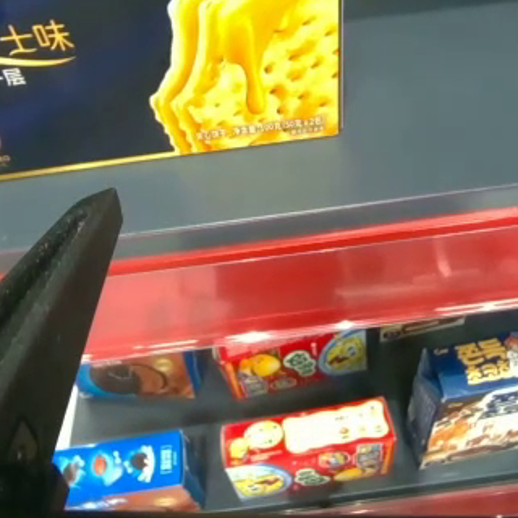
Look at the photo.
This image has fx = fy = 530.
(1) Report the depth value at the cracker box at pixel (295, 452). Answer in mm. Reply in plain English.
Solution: It's roughly 444 millimeters from the lens.
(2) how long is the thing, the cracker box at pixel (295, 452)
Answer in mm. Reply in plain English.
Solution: Looks like 143 millimeters.
